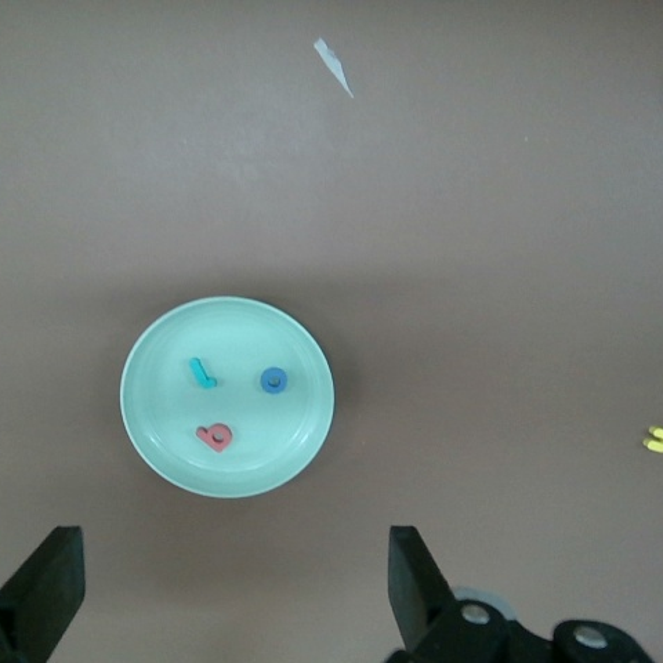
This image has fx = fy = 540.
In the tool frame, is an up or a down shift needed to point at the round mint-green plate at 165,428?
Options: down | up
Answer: down
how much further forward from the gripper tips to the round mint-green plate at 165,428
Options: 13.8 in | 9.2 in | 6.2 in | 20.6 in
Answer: 13.8 in
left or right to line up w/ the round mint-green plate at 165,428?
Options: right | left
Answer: left
